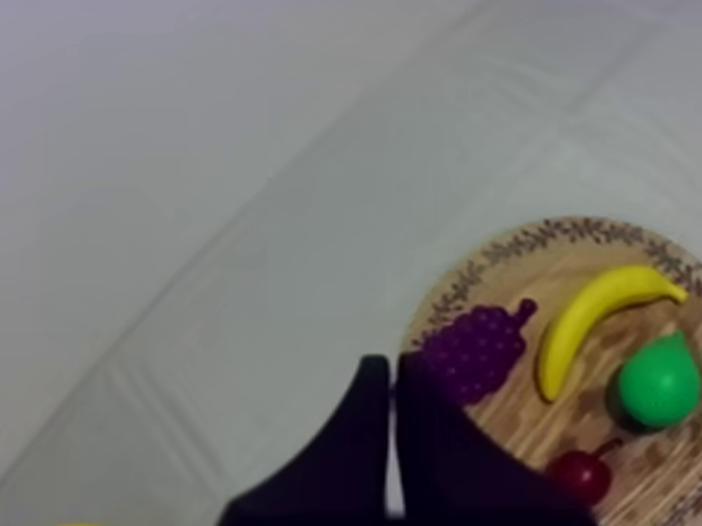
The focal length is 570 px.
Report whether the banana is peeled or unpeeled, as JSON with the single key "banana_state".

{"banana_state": "unpeeled"}

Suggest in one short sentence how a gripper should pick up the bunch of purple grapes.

Grip the bunch gently around its middle and lift it straight up.

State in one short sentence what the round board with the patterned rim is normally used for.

It is normally used for holding or serving food.

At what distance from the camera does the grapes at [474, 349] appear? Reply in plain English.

The depth of the grapes at [474, 349] is 0.444m.

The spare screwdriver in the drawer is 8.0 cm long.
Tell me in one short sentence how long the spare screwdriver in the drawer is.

The spare screwdriver is 8.0 cm long.

